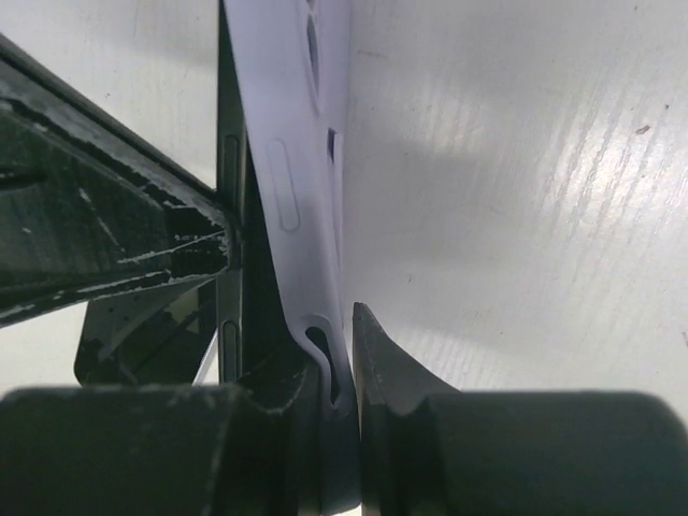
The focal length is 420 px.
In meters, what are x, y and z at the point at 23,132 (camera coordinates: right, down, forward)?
(-0.048, -0.020, 0.062)

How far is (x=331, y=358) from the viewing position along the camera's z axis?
0.324 feet

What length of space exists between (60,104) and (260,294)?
0.178ft

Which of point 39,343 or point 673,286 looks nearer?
point 673,286

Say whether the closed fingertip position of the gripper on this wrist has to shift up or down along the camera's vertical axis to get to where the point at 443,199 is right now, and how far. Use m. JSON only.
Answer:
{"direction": "up", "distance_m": 0.040}

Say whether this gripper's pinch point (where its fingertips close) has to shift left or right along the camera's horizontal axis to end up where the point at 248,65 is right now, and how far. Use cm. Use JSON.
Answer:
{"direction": "left", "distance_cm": 1.7}

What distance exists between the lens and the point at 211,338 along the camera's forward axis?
0.179 meters

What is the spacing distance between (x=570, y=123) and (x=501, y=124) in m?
0.020

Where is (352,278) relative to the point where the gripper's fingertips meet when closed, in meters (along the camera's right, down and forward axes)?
(0.004, -0.012, 0.016)

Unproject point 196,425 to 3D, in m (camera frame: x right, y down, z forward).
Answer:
(-0.012, 0.013, 0.033)

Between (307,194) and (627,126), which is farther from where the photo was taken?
(627,126)

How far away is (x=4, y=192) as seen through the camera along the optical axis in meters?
0.063

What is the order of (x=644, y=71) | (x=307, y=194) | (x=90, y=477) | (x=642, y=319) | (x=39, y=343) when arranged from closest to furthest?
(x=90, y=477) < (x=307, y=194) < (x=644, y=71) < (x=642, y=319) < (x=39, y=343)

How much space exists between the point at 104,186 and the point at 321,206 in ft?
0.134

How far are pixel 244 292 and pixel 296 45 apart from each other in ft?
0.180

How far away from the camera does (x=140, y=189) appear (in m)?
0.075

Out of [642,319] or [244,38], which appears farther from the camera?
[642,319]

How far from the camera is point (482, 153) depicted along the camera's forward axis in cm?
13.6

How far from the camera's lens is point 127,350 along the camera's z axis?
0.175 m

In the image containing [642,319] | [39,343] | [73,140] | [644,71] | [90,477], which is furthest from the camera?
[39,343]

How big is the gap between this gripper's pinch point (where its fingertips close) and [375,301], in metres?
0.021

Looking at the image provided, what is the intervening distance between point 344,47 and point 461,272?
8.6cm

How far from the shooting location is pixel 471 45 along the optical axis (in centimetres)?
12.7

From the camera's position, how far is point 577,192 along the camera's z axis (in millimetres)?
130

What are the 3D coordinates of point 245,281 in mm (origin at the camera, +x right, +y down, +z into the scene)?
(-24, 4, 100)

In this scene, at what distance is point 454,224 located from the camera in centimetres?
14.6

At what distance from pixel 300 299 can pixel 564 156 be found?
9.4 centimetres
